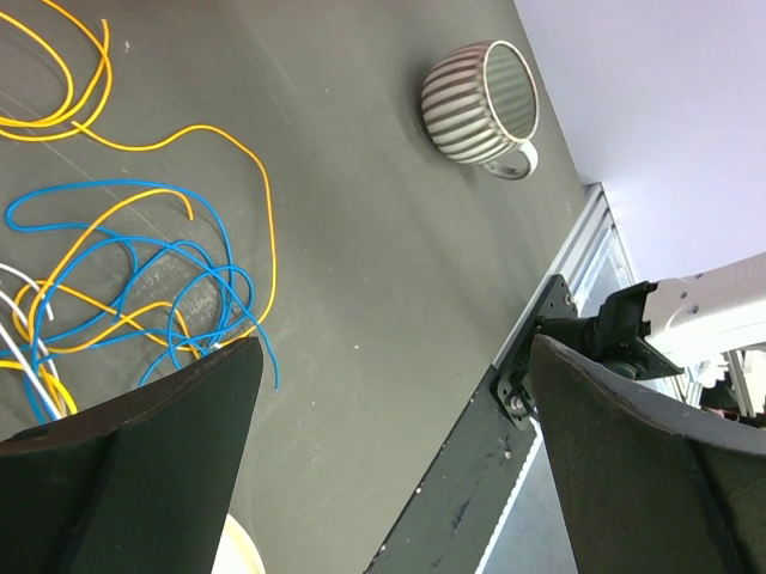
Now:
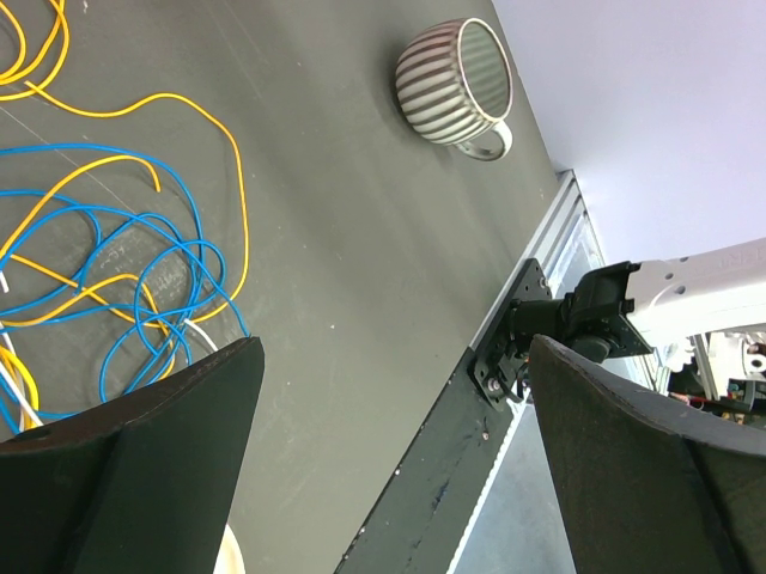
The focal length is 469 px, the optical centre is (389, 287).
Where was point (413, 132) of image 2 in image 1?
[439, 152]
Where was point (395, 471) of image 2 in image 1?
[416, 489]
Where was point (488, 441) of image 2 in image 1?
[511, 460]
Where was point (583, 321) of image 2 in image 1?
[605, 345]
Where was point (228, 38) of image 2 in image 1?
[258, 69]
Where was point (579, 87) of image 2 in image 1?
[608, 101]
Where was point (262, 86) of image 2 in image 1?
[291, 113]
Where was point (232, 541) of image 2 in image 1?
[257, 558]
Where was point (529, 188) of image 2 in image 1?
[555, 203]
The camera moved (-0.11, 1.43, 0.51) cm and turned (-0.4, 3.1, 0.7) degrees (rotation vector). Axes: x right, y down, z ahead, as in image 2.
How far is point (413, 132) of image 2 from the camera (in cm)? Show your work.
Same point in image 1: (439, 152)
Lens distortion: small
Without the rotation = (439, 152) rotated by (0.4, -3.1, -0.7) degrees = (412, 149)
Disparity in y = 149 - 132 = 17 px
Pixels from centre = 149 - 287 = -138 px
Depth = (focal length * move down - pixels from centre * move ahead) / disparity = (469 * 1.43 - (-138) * 0.51) / 17 = (670.67 - (-70.38)) / 17 = 741.05 / 17 = 43.6 cm
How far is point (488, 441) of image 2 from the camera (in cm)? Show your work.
Same point in image 1: (511, 460)
Lens distortion: small
Without the rotation = (511, 460) rotated by (0.4, -3.1, -0.7) degrees = (486, 453)
Disparity in y = 453 - 441 = 12 px
Pixels from centre = 453 - 287 = 166 px
Depth = (focal length * move down - pixels from centre * move ahead) / disparity = (469 * 1.43 - 166 * 0.51) / 12 = (670.67 - 84.66) / 12 = 586.01 / 12 = 48.8 cm
